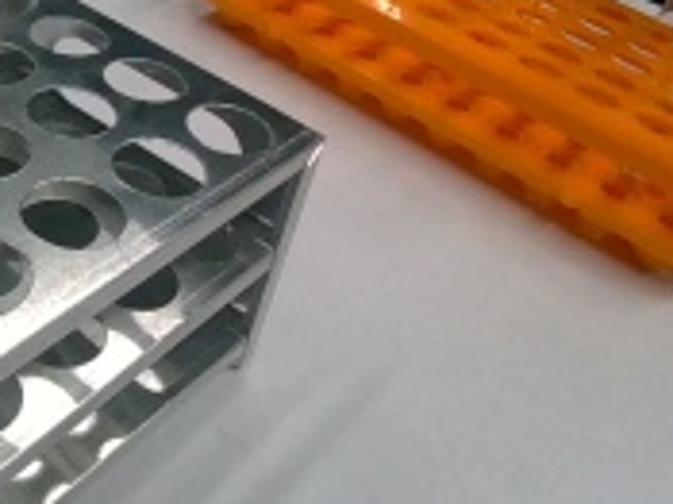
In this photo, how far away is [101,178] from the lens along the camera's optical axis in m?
0.150

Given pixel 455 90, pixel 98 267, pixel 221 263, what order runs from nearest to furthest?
1. pixel 98 267
2. pixel 221 263
3. pixel 455 90

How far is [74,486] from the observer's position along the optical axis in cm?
17.1

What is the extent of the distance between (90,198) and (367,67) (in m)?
0.211

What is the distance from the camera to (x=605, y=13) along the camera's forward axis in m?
0.392

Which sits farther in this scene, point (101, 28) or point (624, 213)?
point (624, 213)

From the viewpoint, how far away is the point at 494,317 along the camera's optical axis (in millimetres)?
278

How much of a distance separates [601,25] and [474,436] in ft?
0.709

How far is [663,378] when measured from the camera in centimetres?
28.2

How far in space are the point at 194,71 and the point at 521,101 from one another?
0.154 meters

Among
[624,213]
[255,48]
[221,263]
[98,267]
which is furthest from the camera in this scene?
[255,48]

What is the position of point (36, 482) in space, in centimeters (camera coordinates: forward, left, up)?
(16.1, 6.0, -4.6)

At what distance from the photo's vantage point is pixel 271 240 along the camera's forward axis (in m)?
0.199

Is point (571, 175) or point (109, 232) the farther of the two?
point (571, 175)

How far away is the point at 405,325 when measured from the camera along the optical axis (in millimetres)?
262

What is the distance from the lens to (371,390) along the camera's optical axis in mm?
237

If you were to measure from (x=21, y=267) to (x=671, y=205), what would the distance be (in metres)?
0.246

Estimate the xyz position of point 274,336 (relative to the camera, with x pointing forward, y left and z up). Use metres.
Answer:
(0.239, 0.018, -0.024)

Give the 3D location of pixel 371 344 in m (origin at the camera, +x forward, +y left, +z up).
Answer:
(0.251, -0.009, -0.027)

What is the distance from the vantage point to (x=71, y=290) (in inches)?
5.05

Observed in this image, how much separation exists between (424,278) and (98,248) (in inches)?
6.25

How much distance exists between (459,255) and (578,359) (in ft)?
0.168
